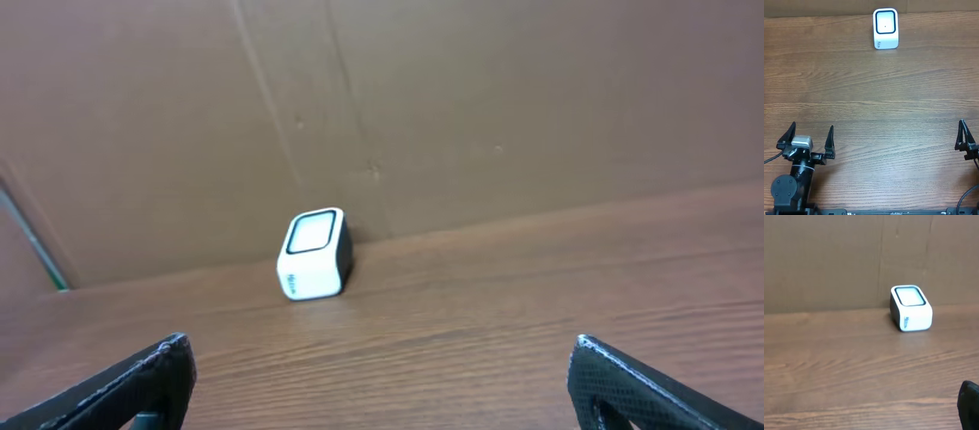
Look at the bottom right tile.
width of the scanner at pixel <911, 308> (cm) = 11.2
